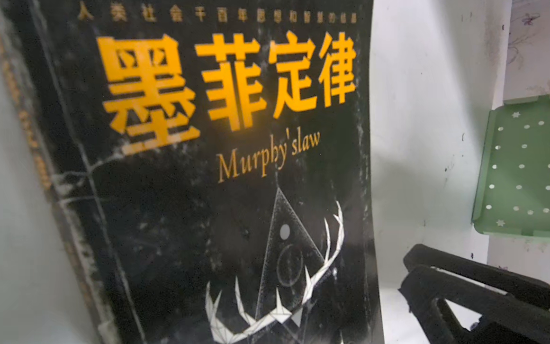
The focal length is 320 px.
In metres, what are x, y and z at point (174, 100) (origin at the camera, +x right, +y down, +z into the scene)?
(-0.029, -0.018, 0.092)

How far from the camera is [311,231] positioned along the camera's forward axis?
0.14 m

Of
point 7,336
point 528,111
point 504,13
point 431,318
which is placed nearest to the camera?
point 7,336

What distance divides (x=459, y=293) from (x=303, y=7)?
0.432ft

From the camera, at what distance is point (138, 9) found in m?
0.09

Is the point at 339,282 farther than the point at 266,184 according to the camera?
Yes

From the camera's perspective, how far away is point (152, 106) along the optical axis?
0.288ft

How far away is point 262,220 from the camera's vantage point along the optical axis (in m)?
0.12

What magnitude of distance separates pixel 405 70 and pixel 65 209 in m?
0.25

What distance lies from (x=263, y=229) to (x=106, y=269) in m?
0.06

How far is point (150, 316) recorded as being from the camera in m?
0.09

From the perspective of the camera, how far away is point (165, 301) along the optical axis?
89 mm

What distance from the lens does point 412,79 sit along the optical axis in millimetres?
271

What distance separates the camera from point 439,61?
1.061ft

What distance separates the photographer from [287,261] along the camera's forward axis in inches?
5.15

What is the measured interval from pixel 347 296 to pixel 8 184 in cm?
15.3

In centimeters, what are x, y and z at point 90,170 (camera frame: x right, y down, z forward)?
(-4.5, 0.0, 7.5)

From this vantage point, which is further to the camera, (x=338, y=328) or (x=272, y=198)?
(x=338, y=328)

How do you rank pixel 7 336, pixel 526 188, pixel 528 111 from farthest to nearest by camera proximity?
1. pixel 528 111
2. pixel 526 188
3. pixel 7 336

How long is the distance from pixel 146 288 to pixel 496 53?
0.62m

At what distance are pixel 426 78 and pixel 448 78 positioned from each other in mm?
67

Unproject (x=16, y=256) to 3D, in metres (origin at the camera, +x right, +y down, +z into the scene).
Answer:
(-0.065, 0.020, 0.075)

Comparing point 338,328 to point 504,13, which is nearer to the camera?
point 338,328
